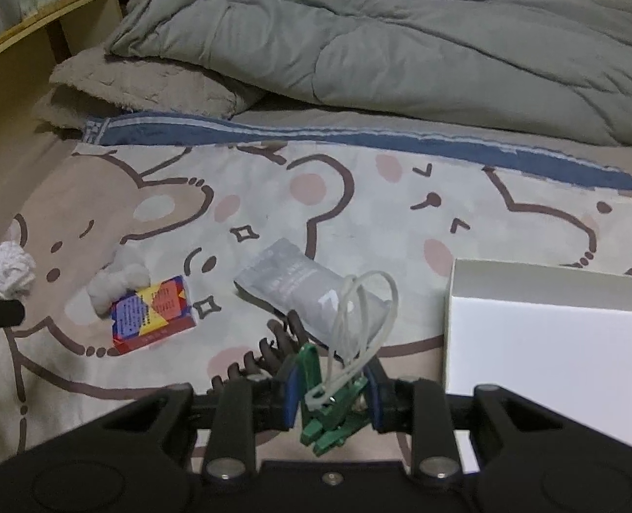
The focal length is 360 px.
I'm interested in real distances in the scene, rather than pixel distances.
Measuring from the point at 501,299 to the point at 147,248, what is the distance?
1.313 ft

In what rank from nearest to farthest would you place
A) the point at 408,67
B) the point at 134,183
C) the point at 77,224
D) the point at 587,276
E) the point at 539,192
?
the point at 587,276 < the point at 539,192 < the point at 77,224 < the point at 134,183 < the point at 408,67

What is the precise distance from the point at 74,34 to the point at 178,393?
1206 millimetres

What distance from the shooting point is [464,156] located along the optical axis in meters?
0.44

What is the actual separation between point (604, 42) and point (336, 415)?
82.2cm

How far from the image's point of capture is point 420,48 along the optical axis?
53.5 centimetres

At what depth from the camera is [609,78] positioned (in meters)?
0.43

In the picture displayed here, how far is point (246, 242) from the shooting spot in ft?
1.33

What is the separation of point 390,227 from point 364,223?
0.093 ft

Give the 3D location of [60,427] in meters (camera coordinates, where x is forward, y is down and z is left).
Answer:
(0.257, 0.159, 0.249)

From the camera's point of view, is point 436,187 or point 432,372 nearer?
point 432,372

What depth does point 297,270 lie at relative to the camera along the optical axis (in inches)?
13.55

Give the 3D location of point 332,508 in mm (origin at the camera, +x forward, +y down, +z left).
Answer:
(46, 38, -2)

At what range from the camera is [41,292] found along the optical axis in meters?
0.37

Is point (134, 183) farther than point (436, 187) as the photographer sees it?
Yes

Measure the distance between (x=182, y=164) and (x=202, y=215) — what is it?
4.80 inches

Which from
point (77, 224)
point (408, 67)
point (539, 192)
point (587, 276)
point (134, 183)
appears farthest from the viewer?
point (408, 67)

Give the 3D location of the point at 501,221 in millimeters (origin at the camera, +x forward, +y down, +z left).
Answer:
(379, -42, -212)

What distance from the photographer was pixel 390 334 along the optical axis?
0.31 metres

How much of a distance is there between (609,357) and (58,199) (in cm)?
75.4

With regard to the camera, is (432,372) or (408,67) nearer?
(432,372)

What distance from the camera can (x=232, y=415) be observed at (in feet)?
0.25

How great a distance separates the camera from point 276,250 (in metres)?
0.38
